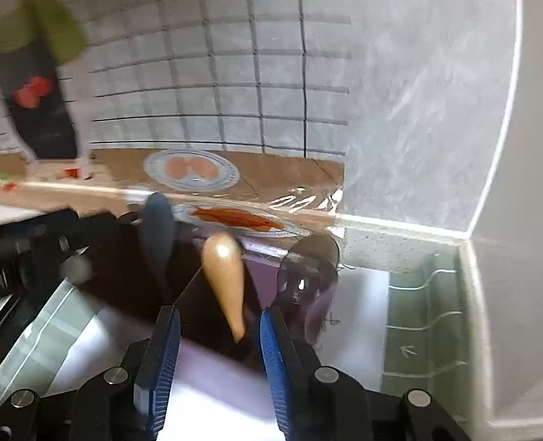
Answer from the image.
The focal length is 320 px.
Operator: Estimate the distance between the camera and pixel (71,142). Use a full sentence.
Robot: The distance between the lens and pixel (71,142) is 356 millimeters.
Operator: Work out how far pixel (149,245) is from the camera's viewpoint. Use a full sentence.
Robot: The distance between the lens and pixel (149,245) is 238 millimeters.
Operator: How much is the distance from pixel (149,245) to pixel (74,371)? Use a full sentence.
Robot: The segment joining pixel (149,245) and pixel (74,371) has a length of 161 millimeters.
Operator: What's the 3D distance pixel (444,123) to pixel (71,142)? Use a full sentence.
Robot: From pixel (444,123) to pixel (71,142) it is 435 millimeters.
